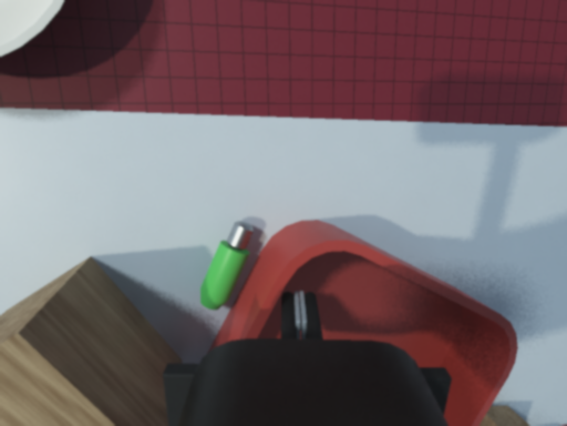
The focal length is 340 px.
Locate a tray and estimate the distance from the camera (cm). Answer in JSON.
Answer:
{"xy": [379, 310], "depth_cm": 21.9}

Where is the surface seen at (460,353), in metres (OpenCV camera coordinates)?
(0.121, 0.096, 0.232)

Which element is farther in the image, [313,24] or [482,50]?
[482,50]

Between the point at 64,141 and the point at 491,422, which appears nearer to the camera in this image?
the point at 64,141

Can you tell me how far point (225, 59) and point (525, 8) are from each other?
0.605ft

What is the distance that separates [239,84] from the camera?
0.576 feet

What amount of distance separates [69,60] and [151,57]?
36mm

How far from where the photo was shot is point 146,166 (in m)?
0.171

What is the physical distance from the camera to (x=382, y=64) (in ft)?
0.626

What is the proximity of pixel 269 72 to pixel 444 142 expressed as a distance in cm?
11.5

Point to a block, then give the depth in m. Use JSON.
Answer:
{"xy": [81, 356], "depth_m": 0.124}

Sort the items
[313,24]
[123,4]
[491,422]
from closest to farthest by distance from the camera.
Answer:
[123,4] < [313,24] < [491,422]

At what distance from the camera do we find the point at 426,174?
0.210 metres

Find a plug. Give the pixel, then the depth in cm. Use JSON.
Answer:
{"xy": [226, 266], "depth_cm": 17.4}

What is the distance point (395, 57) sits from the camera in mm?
192

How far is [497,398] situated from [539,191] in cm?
16.5

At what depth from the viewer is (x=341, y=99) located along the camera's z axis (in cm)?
19.0

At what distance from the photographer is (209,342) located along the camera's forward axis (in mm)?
199

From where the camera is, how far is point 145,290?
184 mm

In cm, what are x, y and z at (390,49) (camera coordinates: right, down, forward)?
(6.0, -9.2, 19.0)
